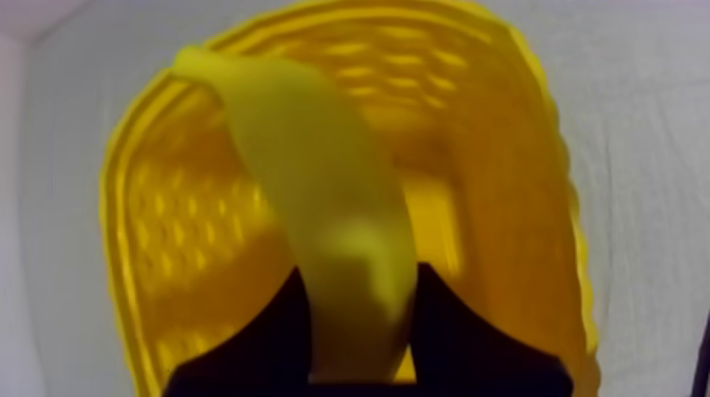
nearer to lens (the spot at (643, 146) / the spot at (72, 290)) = The spot at (643, 146)
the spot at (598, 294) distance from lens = 217 mm
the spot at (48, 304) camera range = 323 mm
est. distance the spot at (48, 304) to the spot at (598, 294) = 481 mm
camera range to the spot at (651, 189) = 211 mm
